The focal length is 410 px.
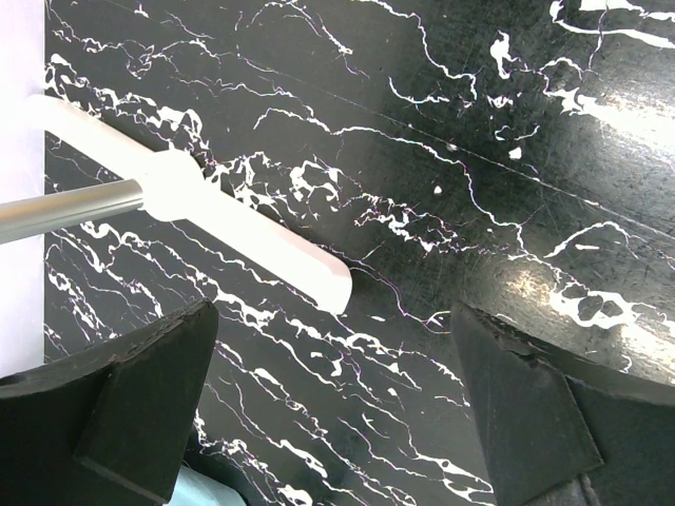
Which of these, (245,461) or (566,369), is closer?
(566,369)

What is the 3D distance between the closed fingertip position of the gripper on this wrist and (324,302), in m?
0.136

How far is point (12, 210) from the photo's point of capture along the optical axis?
0.247 meters

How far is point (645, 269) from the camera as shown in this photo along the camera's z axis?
0.215 m

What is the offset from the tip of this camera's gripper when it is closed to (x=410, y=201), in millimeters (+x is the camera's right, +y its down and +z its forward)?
(48, -55, 117)

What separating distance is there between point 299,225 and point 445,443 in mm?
195

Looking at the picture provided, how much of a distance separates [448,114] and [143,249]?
1.038ft

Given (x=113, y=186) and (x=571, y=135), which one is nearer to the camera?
(x=571, y=135)

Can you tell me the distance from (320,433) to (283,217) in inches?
7.53

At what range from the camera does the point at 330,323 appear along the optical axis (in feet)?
1.054

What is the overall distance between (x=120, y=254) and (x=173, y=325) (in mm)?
365

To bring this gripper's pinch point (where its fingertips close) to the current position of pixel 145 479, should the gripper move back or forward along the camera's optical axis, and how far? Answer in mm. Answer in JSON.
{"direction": "back", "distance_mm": 54}

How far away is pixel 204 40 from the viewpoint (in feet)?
1.017

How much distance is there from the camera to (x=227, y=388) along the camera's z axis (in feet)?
1.316

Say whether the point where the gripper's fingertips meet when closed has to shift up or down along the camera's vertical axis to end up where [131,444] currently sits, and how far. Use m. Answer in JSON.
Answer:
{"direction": "down", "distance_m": 0.022}

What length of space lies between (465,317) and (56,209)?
26.7cm

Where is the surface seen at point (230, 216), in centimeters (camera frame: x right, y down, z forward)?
(-8.4, -3.1, 31.9)

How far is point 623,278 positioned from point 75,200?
342mm

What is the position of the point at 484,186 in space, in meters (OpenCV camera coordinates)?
(0.086, -0.042, 0.242)

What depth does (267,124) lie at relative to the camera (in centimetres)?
30.2

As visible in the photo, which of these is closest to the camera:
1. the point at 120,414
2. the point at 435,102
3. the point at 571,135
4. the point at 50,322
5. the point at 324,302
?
the point at 120,414

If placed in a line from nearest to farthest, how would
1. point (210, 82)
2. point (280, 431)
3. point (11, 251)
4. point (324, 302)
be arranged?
point (324, 302)
point (210, 82)
point (280, 431)
point (11, 251)

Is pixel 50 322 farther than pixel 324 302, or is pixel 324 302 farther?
pixel 50 322

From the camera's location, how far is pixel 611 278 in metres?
0.224

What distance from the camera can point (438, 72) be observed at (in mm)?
238

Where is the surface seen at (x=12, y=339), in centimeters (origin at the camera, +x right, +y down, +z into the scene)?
(-41.9, 10.7, 52.1)

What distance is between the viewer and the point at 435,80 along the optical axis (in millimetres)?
241
